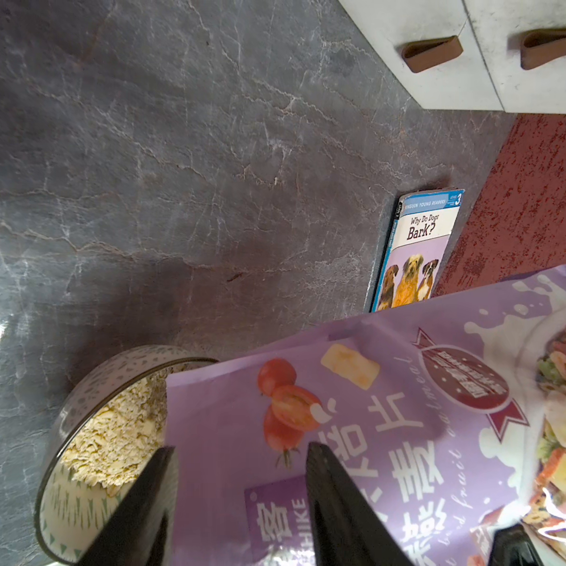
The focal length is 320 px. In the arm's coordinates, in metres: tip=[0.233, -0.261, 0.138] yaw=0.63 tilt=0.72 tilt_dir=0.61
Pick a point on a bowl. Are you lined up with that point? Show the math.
Bowl: at (87, 392)
Where the gripper would land, going straight down: (95, 293)
Gap right in the picture ≈ -0.023 m
Gap up in the picture ≈ -0.024 m
Picture right, in the arm's axes = (cos(yaw), sin(yaw)) = (cos(0.63), sin(0.63)) = (0.808, 0.589)
Picture up, in the arm's axes = (-sin(yaw), cos(yaw)) = (-0.589, 0.808)
Move = gap right × picture right + gap up × picture up = -0.023 × (0.808, 0.589) + (-0.024) × (-0.589, 0.808) = (-0.004, -0.033) m
Goal = tip + move = (0.233, -0.261) + (-0.004, -0.033) = (0.229, -0.294) m
Distance to move = √((-0.004)² + (-0.033)²) = 0.033 m
Lined up (within 0.02 m)? 0.033 ≥ 0.02, so no
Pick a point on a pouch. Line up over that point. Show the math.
Pouch: at (430, 417)
Where the gripper would land, going straight down: (95, 293)
Gap right in the picture ≈ 0.076 m
Gap up in the picture ≈ -0.017 m
Picture right, in the arm's axes = (cos(yaw), sin(yaw)) = (cos(0.63), sin(0.63)) = (0.808, 0.589)
Picture up, in the arm's axes = (-sin(yaw), cos(yaw)) = (-0.589, 0.808)
Move = gap right × picture right + gap up × picture up = 0.076 × (0.808, 0.589) + (-0.017) × (-0.589, 0.808) = (0.071, 0.031) m
Goal = tip + move = (0.233, -0.261) + (0.071, 0.031) = (0.304, -0.230) m
Distance to move = √(0.071² + 0.031²) = 0.077 m
Lined up already (within 0.02 m)? 0.077 ≥ 0.02, so no
